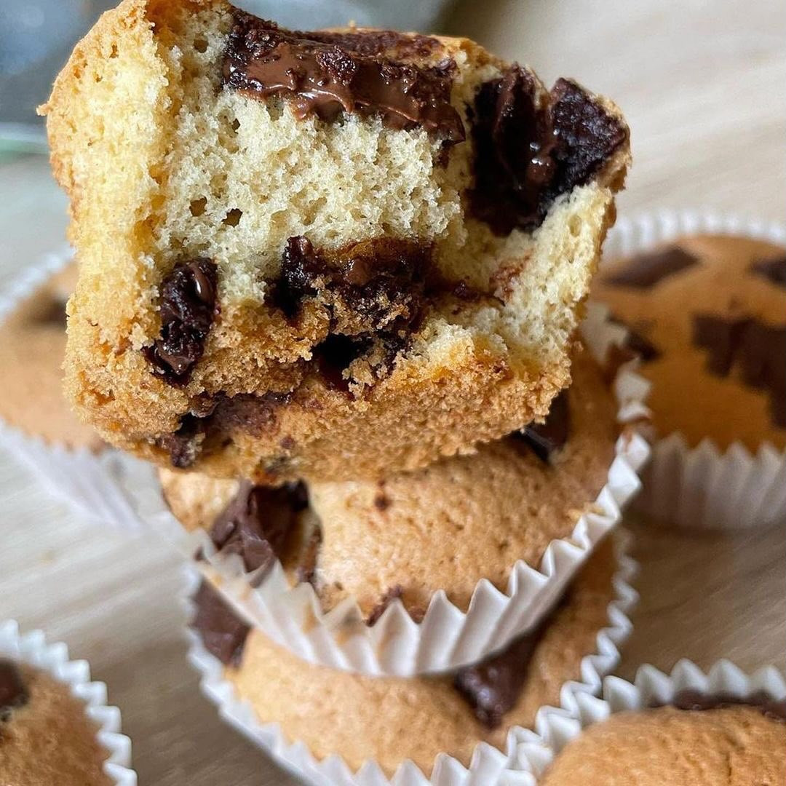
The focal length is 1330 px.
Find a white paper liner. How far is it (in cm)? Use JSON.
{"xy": [442, 618], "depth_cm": 17.7}
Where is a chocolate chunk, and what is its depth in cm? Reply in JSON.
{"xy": [339, 77], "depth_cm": 15.3}
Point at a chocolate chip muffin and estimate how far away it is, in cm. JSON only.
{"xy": [421, 511], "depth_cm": 17.9}
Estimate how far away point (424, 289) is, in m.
0.17
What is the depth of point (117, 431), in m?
0.16
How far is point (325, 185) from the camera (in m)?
0.15
